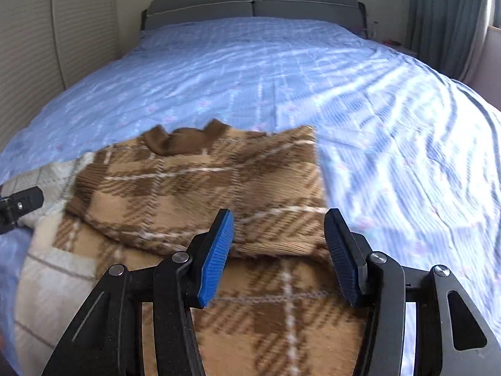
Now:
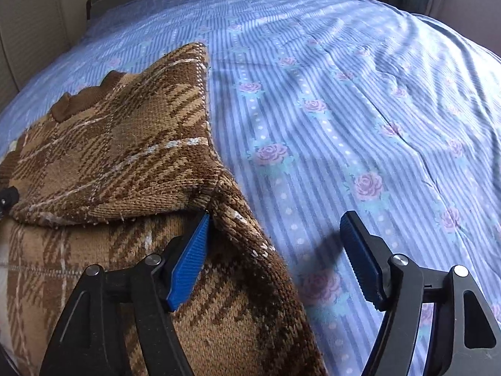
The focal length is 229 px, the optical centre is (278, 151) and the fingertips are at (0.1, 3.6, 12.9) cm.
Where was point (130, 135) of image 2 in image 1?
[270, 193]
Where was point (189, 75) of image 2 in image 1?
[312, 156]
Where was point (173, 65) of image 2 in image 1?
[299, 144]
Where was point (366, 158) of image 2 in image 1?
[418, 230]
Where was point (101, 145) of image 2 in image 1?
[233, 195]
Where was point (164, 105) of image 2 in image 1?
[299, 177]
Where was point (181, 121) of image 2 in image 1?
[312, 193]
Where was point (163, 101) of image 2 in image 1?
[298, 174]
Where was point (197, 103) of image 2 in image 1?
[319, 180]
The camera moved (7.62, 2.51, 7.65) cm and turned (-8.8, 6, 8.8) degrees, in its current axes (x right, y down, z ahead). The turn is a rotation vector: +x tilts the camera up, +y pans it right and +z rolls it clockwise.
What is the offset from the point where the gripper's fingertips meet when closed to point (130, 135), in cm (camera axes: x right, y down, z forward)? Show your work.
Same point in image 1: (270, 193)
Lens distortion: too large to triangulate
Depth by eye ~ 13.3 cm
Right of the camera ~ -10.2 cm
Down from the camera ~ -1.1 cm
From the fingertips = (right, down, depth) - fingertips = (-10.2, -1.1, 13.3) - (0.1, 3.6, 12.9) = (-10.3, -4.7, 0.4) cm
Between the fingers? no
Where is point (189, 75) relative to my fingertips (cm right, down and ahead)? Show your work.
Same point in image 1: (312, 156)
Lens distortion: too large to triangulate
Depth by eye ~ 16.0 cm
Right of the camera ~ -6.9 cm
Down from the camera ~ -5.9 cm
From the fingertips = (right, down, depth) - fingertips = (-6.9, -5.9, 16.0) - (0.1, 3.6, 12.9) = (-7.0, -9.5, 3.1) cm
Between the fingers? no
